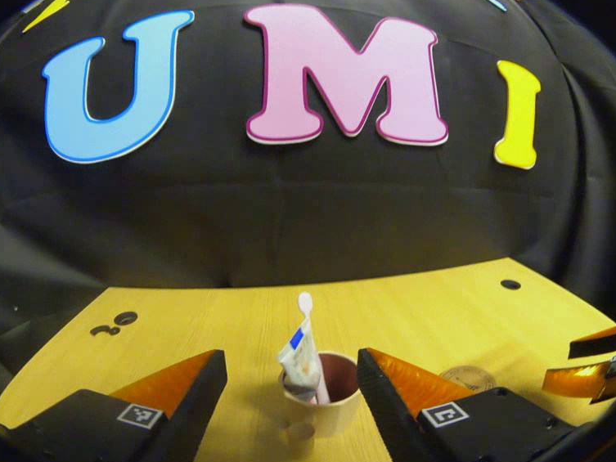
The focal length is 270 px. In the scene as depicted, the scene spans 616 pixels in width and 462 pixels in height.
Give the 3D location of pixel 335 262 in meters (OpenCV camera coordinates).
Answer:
(0.055, 0.069, 0.513)

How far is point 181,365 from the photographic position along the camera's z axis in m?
0.109

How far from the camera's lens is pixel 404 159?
1.413 feet

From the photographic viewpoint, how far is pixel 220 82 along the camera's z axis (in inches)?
13.08

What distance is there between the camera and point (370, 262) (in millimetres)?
523

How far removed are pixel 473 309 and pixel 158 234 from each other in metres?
0.619

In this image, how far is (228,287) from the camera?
1.678 feet

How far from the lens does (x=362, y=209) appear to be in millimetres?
467

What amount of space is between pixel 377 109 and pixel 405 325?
40.7cm

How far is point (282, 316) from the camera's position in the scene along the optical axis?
428 millimetres

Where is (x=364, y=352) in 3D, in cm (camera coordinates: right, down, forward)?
(3.5, 8.2, 13.8)

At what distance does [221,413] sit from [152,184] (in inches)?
16.13

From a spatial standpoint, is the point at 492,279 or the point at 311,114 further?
the point at 492,279

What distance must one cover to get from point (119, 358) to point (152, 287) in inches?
9.35

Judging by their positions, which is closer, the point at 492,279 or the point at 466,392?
the point at 466,392

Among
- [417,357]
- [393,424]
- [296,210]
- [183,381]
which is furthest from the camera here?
[296,210]

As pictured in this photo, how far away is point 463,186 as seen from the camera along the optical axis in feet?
1.529

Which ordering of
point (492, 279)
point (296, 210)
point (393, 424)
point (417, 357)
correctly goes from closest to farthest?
1. point (393, 424)
2. point (417, 357)
3. point (296, 210)
4. point (492, 279)

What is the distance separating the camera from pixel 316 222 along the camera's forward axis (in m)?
0.469

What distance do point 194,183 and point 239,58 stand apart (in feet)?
0.823

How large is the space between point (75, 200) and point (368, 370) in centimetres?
56.8

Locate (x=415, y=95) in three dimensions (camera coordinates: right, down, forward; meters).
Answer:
(0.192, -0.271, 0.376)

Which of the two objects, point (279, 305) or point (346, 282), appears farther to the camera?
point (346, 282)
